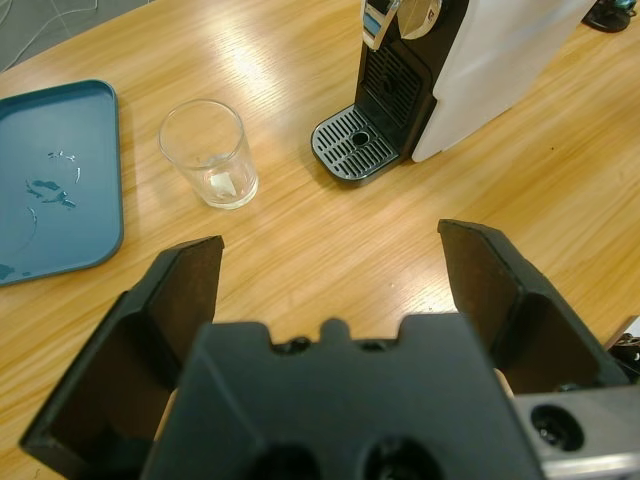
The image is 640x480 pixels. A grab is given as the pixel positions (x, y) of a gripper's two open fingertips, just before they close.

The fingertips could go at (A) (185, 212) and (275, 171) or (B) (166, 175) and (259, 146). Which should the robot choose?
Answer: B

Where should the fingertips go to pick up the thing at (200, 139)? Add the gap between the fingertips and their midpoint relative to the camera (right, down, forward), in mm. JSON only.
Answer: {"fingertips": [[162, 165], [251, 128]], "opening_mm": 90, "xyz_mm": [-113, -108, 282]}

